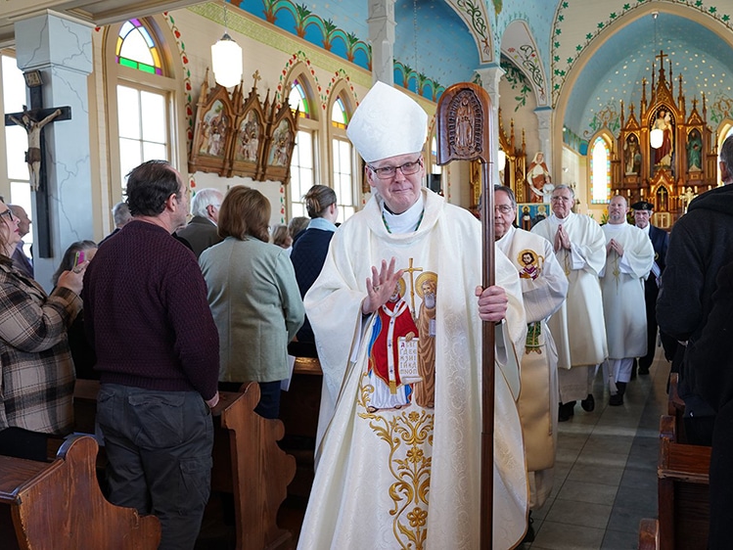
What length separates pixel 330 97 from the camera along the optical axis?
1187cm

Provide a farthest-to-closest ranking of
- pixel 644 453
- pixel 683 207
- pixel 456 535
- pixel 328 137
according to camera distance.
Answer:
pixel 683 207 > pixel 328 137 > pixel 644 453 > pixel 456 535

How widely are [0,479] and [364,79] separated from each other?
11.7 meters

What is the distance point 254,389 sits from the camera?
3017mm

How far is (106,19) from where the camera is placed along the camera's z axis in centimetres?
580

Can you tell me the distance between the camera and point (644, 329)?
20.5 feet

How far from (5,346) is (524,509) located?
6.25 feet

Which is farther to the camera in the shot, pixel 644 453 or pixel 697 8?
pixel 697 8

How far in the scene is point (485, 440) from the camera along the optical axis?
7.08ft

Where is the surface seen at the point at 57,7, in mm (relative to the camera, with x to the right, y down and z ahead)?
(-2357, -2043, 5466)

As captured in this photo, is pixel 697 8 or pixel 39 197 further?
pixel 697 8

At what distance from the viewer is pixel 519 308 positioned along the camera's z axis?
2.41 meters

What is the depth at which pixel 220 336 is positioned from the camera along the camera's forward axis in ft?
12.0

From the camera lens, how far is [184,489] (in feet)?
8.30

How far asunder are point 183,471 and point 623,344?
467 centimetres

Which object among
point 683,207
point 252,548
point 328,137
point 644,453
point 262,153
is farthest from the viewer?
point 683,207

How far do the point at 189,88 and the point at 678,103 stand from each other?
1357 cm

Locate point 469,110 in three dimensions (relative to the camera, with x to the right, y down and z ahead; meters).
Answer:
(0.31, -0.50, 2.12)

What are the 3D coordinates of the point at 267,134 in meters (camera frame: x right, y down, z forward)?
(-1.40, -2.00, 10.09)

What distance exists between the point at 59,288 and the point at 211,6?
7.33 metres

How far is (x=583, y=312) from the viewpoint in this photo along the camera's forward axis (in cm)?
564

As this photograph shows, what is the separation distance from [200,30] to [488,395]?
8.17 metres

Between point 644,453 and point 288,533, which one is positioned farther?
point 644,453
